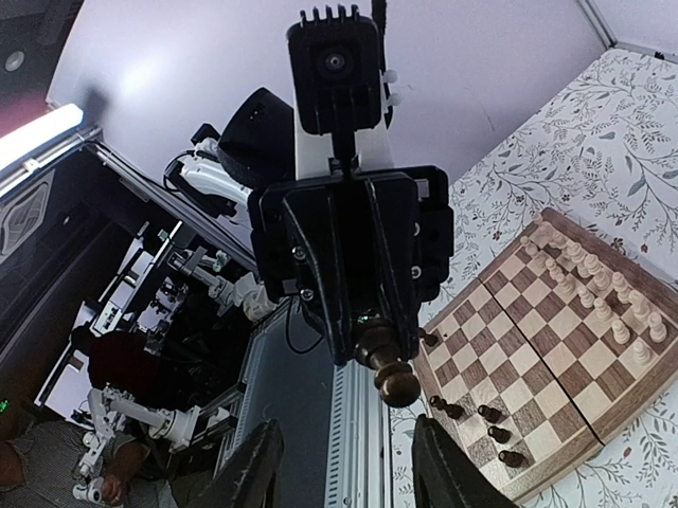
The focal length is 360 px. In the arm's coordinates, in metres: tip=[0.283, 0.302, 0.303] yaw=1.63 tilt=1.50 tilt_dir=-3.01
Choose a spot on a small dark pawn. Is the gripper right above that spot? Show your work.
Small dark pawn: pixel (500, 434)
Going straight down, the gripper lands: below the image
Error right in the image: about -0.049 m
Error up in the image: about 0.112 m
Image right, in the arm's axes = (cos(yaw), sin(yaw)) = (cos(1.63), sin(1.63)) = (-0.059, 0.998)
Image up, in the arm's axes = (-sin(yaw), cos(yaw)) = (-0.998, -0.059)
Move = error right * image right + error up * image up = -0.049 * (-0.059, 0.998) + 0.112 * (-0.998, -0.059) = (-0.109, -0.056) m
Goal = tip + move = (0.283, 0.302) + (-0.109, -0.056) = (0.174, 0.246) m
Distance to move = sqrt((-0.109)^2 + (-0.056)^2) = 0.123 m
Lined up (within 0.02 m)? 0.123 >= 0.02, so no
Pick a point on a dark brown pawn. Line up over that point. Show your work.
Dark brown pawn: pixel (512, 459)
Going straight down, the gripper lands: below the image
Error right in the image: about -0.045 m
Error up in the image: about 0.079 m
Image right, in the arm's axes = (cos(yaw), sin(yaw)) = (cos(1.63), sin(1.63)) = (-0.059, 0.998)
Image up, in the arm's axes = (-sin(yaw), cos(yaw)) = (-0.998, -0.059)
Move = error right * image right + error up * image up = -0.045 * (-0.059, 0.998) + 0.079 * (-0.998, -0.059) = (-0.076, -0.050) m
Goal = tip + move = (0.283, 0.302) + (-0.076, -0.050) = (0.207, 0.252) m
Distance to move = sqrt((-0.076)^2 + (-0.050)^2) = 0.091 m
Lined up before moving (within 0.02 m)? 0.091 >= 0.02, so no
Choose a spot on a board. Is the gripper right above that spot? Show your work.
Board: pixel (570, 369)
Going straight down, the gripper lands: below the image
Error right in the image: about 0.041 m
Error up in the image: about 0.135 m
Image right, in the arm's axes = (cos(yaw), sin(yaw)) = (cos(1.63), sin(1.63)) = (-0.059, 0.998)
Image up, in the arm's axes = (-sin(yaw), cos(yaw)) = (-0.998, -0.059)
Move = error right * image right + error up * image up = 0.041 * (-0.059, 0.998) + 0.135 * (-0.998, -0.059) = (-0.137, 0.033) m
Goal = tip + move = (0.283, 0.302) + (-0.137, 0.033) = (0.146, 0.335) m
Distance to move = sqrt((-0.137)^2 + 0.033^2) = 0.141 m
Lined up (within 0.02 m)? 0.141 >= 0.02, so no
